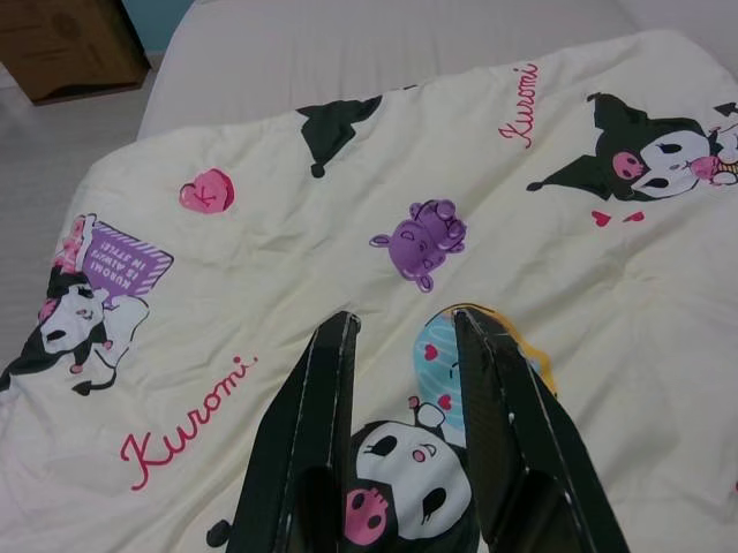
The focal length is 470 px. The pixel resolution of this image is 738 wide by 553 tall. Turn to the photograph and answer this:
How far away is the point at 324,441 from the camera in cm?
7.1

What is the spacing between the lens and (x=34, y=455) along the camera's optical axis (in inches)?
16.44

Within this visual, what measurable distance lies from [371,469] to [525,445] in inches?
12.76

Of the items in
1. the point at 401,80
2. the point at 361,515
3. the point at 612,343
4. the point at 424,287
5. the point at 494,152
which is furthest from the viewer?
the point at 401,80

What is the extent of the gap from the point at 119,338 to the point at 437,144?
428 mm

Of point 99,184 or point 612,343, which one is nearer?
point 612,343

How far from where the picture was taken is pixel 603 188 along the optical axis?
1.720ft

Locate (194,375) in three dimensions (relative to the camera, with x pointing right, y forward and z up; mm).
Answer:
(-175, 452, -95)

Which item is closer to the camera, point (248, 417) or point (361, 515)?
point (361, 515)

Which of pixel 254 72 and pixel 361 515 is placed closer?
pixel 361 515

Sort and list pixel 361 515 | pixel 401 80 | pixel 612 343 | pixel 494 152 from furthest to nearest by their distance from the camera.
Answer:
pixel 401 80 → pixel 494 152 → pixel 612 343 → pixel 361 515

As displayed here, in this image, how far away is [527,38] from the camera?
78.4 centimetres

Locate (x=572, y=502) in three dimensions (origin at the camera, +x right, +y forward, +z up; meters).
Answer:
(0.026, 0.063, -0.031)

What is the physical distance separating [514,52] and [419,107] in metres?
0.24

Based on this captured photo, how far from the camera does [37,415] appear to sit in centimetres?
44.1

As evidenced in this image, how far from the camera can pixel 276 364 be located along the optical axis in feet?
1.47

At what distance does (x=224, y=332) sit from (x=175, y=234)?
0.497 feet

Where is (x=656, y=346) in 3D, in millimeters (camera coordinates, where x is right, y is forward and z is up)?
(245, 412, -61)

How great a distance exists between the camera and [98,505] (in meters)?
0.39

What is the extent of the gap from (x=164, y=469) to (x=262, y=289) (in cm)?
19.3

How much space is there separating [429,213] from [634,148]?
0.838 ft

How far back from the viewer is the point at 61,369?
0.47 meters

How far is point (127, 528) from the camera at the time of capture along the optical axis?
1.225ft
